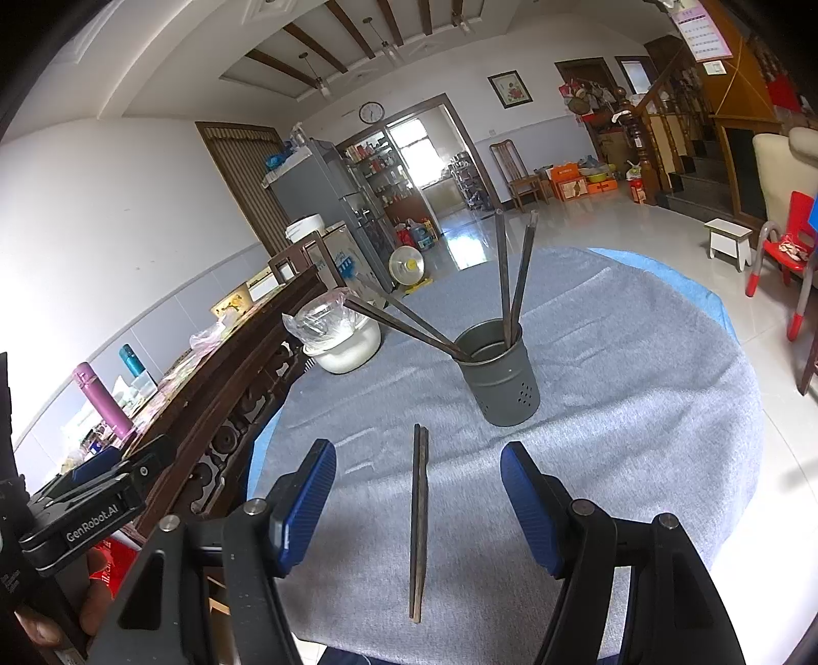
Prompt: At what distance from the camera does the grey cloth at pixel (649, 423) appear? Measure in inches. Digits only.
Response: 9.8

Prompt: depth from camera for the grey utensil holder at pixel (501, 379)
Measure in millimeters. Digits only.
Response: 312

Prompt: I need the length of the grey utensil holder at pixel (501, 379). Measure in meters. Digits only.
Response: 0.125

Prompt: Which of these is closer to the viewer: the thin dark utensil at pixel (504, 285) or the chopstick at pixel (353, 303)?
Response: thin dark utensil

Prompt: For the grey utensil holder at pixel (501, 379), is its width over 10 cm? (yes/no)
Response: No

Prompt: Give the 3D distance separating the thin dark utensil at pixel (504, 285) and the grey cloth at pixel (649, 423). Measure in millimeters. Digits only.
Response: 207

